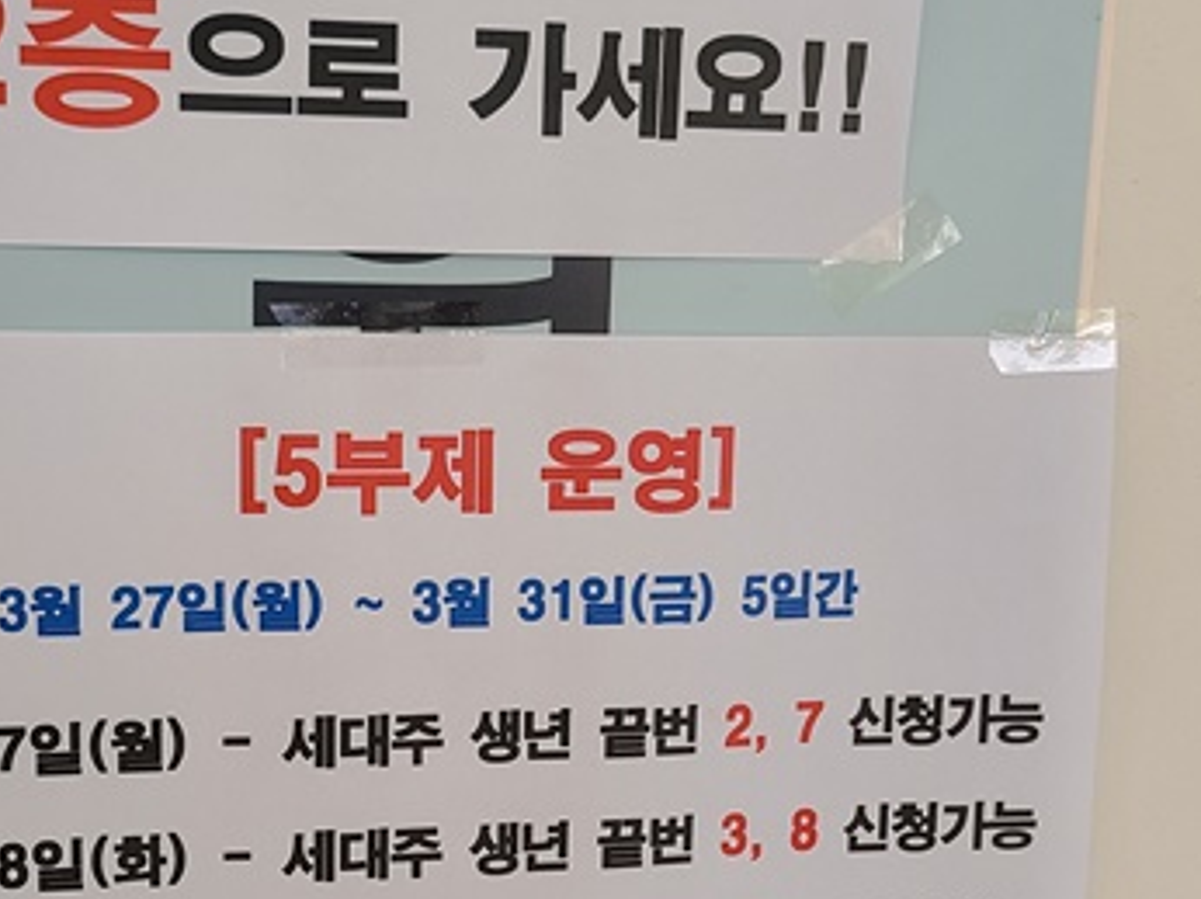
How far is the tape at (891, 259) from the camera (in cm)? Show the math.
Edges: (832, 298), (948, 213)
Real size ≈ 4.2 cm
Size in the image = √((948 - 832)² + (298 - 213)²) = 144 px
Focal length ≈ 2080 px
Distance from the camera = focal length × real size / size in the image = 2080 × 4.2 / 144 = 60.7 cm
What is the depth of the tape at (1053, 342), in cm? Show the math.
Edges: (989, 350), (1118, 341)
Real size ≈ 3.9 cm
Size in the image = √((1118 - 989)² + (350 - 341)²) = 129 px
Distance from the camera = focal length × real size / size in the image = 2080 × 3.9 / 129 = 62.9 cm
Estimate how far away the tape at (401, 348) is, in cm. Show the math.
Edges: (256, 337), (513, 334)
Real size ≈ 7.2 cm
Size in the image = √((513 - 256)² + (337 - 334)²) = 257 px
Distance from the camera = focal length × real size / size in the image = 2080 × 7.2 / 257 = 58.3 cm
